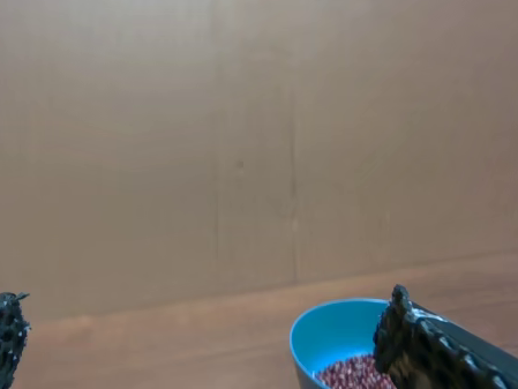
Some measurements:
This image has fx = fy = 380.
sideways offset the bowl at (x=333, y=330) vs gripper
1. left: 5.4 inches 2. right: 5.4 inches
2
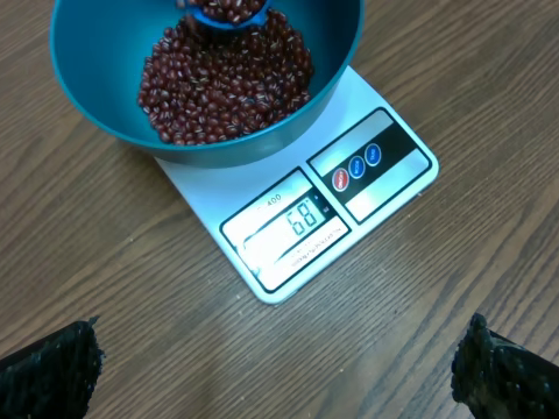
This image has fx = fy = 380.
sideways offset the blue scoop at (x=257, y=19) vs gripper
Left: 0.7 inches.
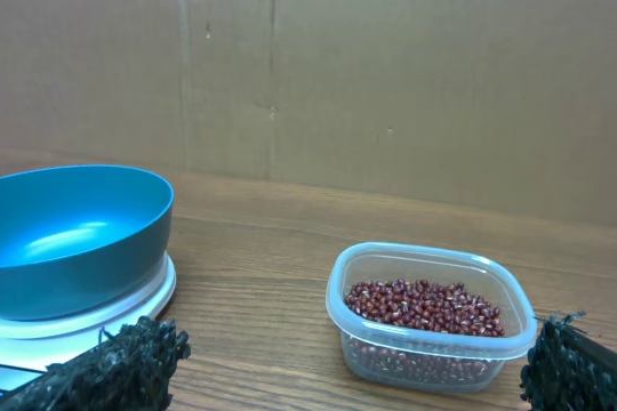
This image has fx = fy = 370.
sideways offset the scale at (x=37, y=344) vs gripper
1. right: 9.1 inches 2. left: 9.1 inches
2
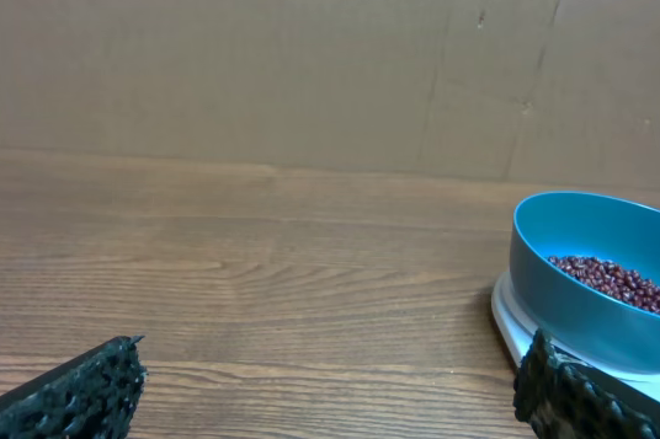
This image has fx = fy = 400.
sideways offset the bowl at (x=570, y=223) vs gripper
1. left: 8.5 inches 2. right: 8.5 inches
2
